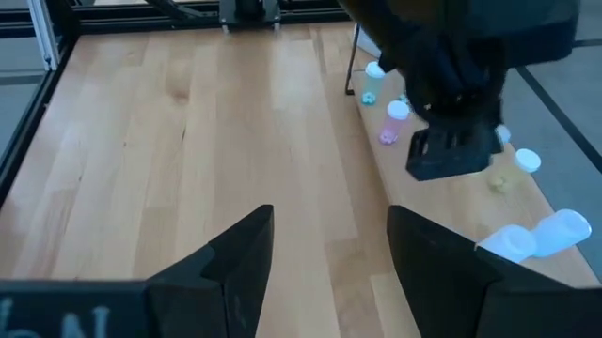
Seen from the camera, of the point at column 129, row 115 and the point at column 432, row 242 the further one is the point at column 129, row 115.
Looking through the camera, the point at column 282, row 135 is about forty-nine centimetres away.
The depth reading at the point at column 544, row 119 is one hundred sixty-eight centimetres.
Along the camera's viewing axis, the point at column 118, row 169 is forty-four centimetres out.
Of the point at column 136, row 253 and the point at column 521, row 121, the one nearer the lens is the point at column 136, row 253.
